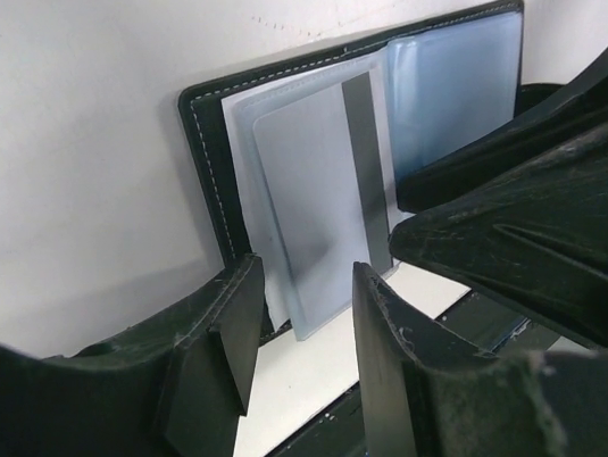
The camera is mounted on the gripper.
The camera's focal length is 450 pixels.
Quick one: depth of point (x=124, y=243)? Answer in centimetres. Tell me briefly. Looks like 13.6 centimetres.
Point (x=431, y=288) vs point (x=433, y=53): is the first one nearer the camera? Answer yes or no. No.
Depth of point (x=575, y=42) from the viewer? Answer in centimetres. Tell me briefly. 22.0 centimetres.
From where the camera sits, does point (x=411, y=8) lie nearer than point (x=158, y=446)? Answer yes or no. No.
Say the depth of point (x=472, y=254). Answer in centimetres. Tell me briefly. Depth: 14.3 centimetres.
